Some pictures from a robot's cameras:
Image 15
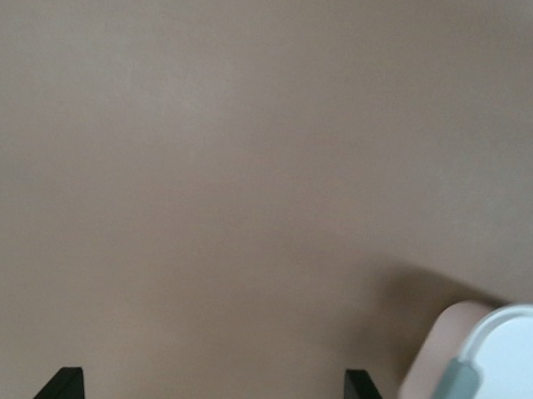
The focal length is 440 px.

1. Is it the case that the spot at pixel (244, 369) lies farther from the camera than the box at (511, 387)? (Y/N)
Y.
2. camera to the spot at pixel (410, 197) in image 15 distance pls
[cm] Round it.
62 cm.
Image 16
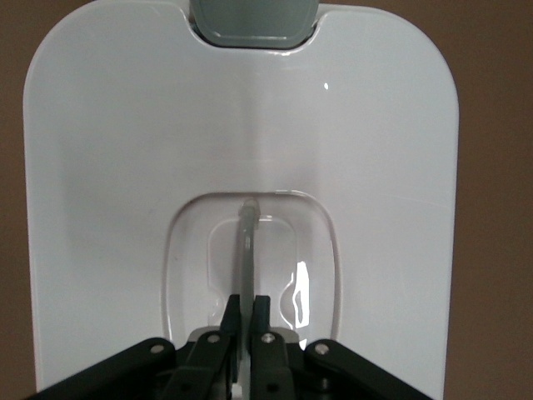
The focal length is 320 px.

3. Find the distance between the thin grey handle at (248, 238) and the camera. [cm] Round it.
17 cm.
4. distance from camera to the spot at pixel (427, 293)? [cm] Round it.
18 cm.
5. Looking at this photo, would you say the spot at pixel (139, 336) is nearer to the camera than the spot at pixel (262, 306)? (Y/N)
N.
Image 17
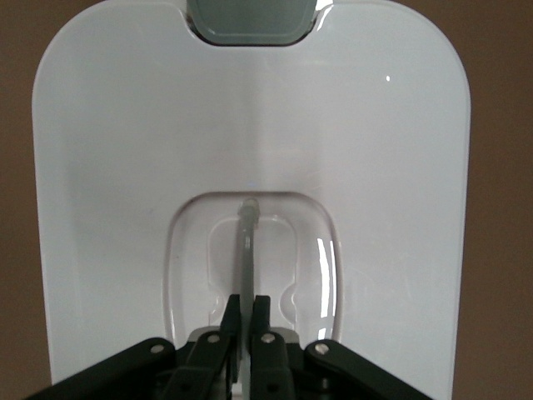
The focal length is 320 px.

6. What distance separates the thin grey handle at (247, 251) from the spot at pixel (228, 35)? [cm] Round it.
11 cm.
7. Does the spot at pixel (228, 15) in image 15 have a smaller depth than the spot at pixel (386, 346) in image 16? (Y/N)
N.
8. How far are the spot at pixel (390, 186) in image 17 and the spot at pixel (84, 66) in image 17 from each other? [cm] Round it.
17 cm.
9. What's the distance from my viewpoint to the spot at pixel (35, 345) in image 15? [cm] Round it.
63 cm.
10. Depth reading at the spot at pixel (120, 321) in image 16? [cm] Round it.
18 cm.
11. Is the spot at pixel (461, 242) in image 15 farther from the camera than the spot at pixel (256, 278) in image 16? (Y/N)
Y.
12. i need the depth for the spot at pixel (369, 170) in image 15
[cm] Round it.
62 cm.
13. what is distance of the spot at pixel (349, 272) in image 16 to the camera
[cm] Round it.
18 cm.
